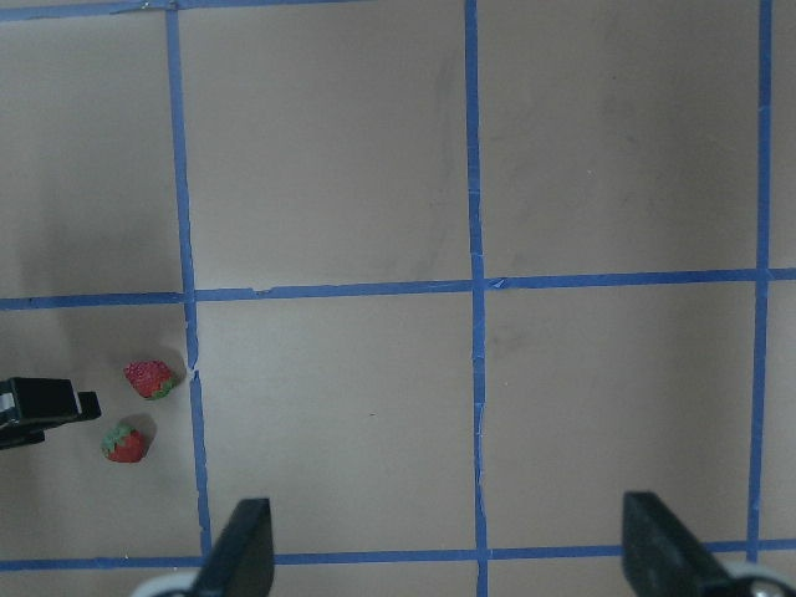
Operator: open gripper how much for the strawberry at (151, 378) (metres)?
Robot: about 0.035 meters
